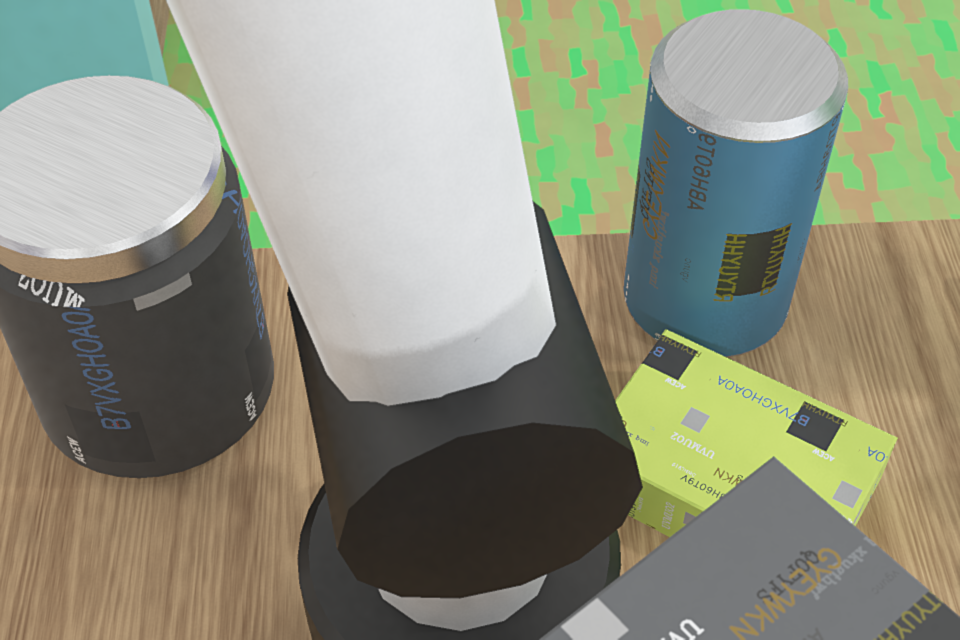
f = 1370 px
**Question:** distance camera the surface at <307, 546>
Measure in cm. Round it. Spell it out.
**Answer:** Forty-four centimetres.

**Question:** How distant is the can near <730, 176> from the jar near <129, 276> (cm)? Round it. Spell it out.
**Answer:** Twenty centimetres.

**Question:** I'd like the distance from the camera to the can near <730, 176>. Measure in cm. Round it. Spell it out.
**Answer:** Forty-five centimetres.

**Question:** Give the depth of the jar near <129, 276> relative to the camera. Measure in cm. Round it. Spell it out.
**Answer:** Forty-two centimetres.

